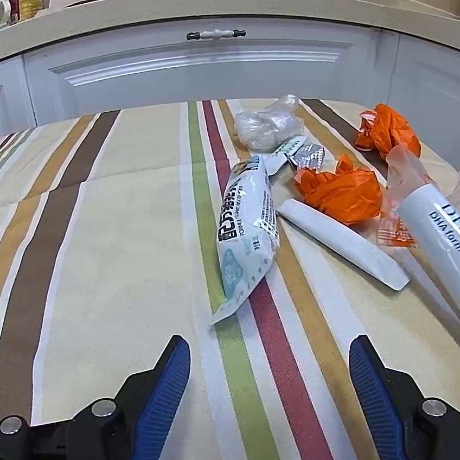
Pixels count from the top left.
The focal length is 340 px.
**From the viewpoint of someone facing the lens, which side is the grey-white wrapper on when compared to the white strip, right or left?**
right

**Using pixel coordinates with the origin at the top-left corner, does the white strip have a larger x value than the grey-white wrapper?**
yes

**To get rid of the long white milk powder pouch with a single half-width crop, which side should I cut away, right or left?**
right

